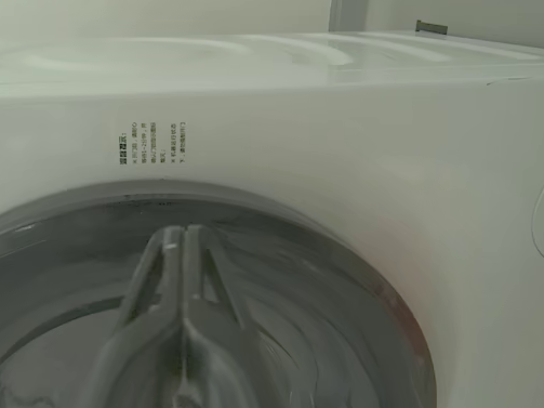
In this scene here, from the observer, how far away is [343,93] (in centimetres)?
41.3

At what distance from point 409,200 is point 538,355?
0.752 ft

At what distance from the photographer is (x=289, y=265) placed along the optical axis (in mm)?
414

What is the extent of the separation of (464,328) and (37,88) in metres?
0.418

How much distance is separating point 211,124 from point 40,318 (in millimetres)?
198

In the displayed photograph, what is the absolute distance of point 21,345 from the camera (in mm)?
402

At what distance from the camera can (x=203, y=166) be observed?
398 mm

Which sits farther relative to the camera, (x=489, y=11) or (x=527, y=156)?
(x=489, y=11)

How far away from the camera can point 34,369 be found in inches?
16.87

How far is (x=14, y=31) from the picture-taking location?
873 mm

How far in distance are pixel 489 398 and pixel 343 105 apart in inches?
13.36

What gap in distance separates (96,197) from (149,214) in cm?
3.9

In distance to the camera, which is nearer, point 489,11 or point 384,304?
point 384,304

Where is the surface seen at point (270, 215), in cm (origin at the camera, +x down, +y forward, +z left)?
(0.9, 39.4, 0.2)

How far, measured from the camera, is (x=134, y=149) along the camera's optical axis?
1.248 feet

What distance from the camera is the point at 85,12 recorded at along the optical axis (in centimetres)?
89.8

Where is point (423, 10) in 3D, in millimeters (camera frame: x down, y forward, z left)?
(-308, 908, -237)

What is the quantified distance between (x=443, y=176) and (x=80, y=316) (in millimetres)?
312

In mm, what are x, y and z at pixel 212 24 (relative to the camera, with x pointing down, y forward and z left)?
(-322, 974, 110)

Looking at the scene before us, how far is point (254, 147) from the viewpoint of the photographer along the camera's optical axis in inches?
15.94

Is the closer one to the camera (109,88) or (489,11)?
(109,88)
